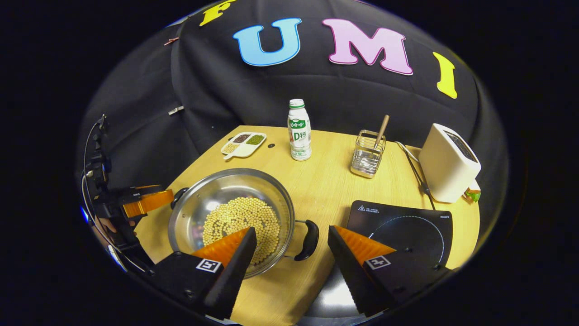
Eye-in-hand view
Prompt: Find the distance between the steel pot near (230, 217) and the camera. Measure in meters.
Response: Approximately 0.301 meters.

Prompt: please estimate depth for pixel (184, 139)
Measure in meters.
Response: Approximately 0.762 meters.

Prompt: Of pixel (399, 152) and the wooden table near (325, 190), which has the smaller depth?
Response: The wooden table near (325, 190).

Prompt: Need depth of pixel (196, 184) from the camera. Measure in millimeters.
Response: Approximately 305 millimeters.

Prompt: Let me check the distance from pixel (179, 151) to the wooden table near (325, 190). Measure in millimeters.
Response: Approximately 991 millimeters.

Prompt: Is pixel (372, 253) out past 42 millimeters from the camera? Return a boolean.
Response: True

